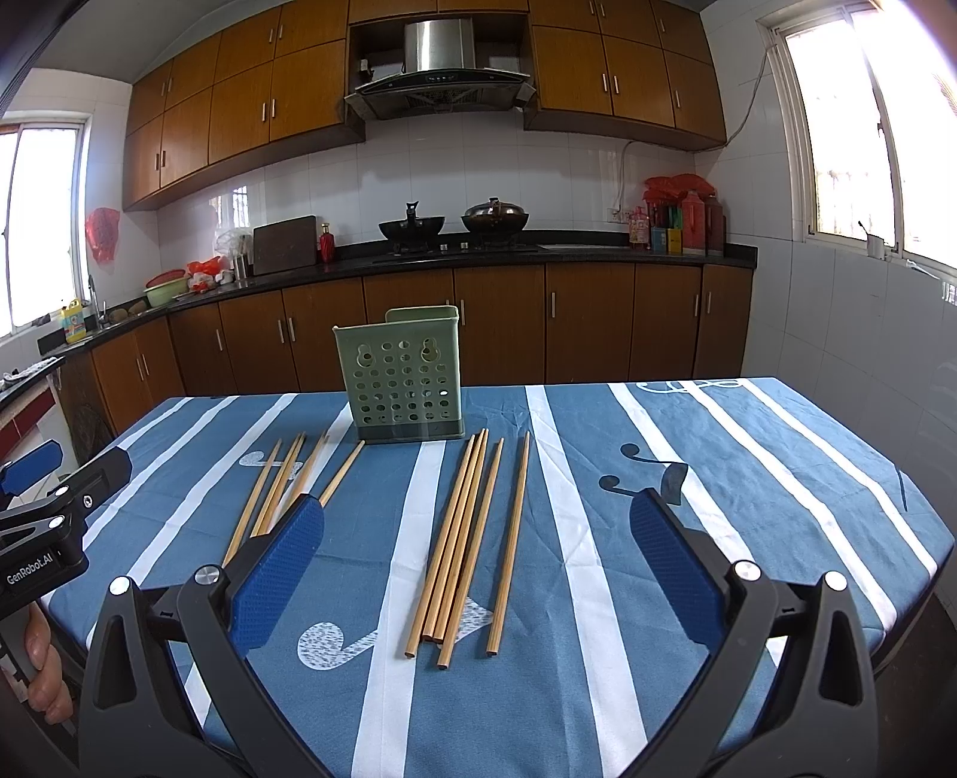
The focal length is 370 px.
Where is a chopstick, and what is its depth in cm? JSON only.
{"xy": [523, 468], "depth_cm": 36.5}
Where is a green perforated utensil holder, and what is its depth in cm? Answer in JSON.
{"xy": [400, 365], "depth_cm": 38.8}
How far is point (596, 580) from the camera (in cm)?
23.3
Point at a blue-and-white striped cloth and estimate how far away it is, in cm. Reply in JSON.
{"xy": [596, 660], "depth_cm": 17.4}
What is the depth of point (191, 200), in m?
1.663
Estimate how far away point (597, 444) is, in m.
0.403
